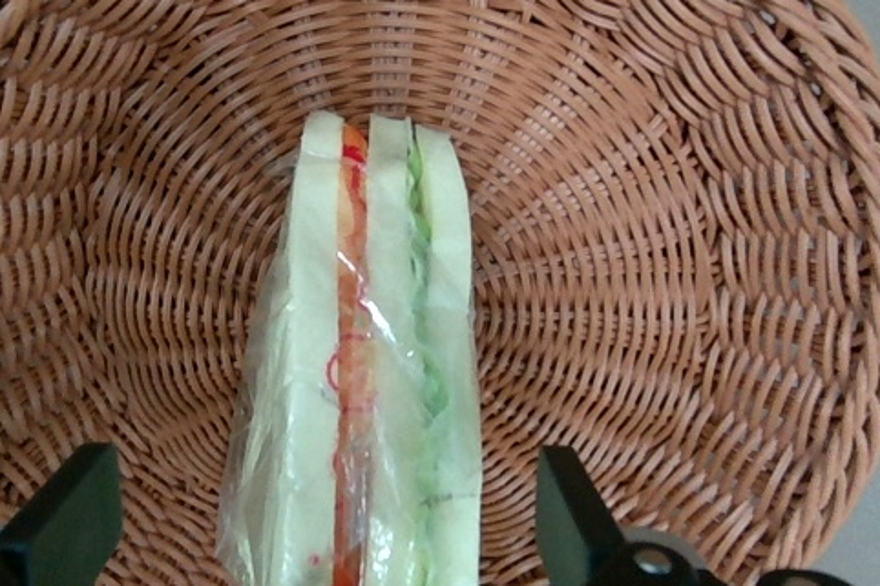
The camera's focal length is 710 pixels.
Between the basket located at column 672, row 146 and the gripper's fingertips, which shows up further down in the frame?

the gripper's fingertips

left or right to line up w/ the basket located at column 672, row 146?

right

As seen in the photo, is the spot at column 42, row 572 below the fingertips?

yes

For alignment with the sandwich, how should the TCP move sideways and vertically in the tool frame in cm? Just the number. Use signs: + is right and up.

0.7, 0.9

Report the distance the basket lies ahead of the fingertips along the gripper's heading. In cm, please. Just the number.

7.4

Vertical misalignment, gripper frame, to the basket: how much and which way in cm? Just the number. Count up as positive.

6.7

